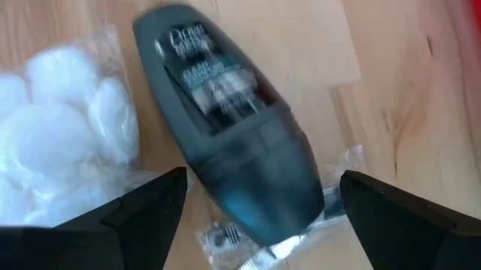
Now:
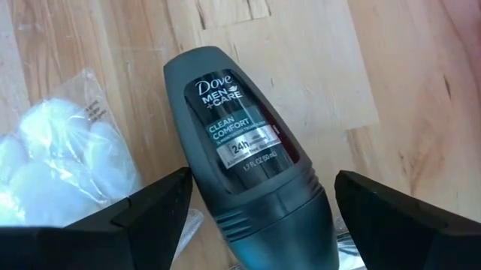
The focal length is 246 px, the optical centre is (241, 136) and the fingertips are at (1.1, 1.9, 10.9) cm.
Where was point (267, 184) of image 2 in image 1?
[242, 124]
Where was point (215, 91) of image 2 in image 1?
[187, 39]
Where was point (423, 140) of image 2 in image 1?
[405, 98]
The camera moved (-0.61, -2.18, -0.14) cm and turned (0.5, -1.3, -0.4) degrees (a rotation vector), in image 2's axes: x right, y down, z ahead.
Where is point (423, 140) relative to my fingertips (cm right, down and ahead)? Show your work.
Same point in image 1: (405, 98)
Lens distortion: small
Without the rotation = (405, 98) rotated by (-0.5, 1.3, 0.4) degrees = (413, 101)
Disparity in y = 101 - 140 = -39 px
Pixels from centre = 101 - 136 = -35 px
Depth = (focal length * move down - pixels from centre * move ahead) / disparity = (246 * (-2.18) - (-35) * (-0.14)) / (-39) = (-536.28 - 4.9) / (-39) = -541.18 / (-39) = 13.9 cm
Right of the camera = (x - centre x) * depth / focal length = (423 - 241) * 13.9 / 246 = 10.3 cm
Down from the camera = (y - centre y) * depth / focal length = (140 - 136) * 13.9 / 246 = 0.2 cm
From the fingertips = (right, down, depth) - fingertips = (10.3, 0.2, 13.9) - (1.1, 1.9, 10.9) = (9.2, -1.7, 3.0) cm
Between the fingers? no
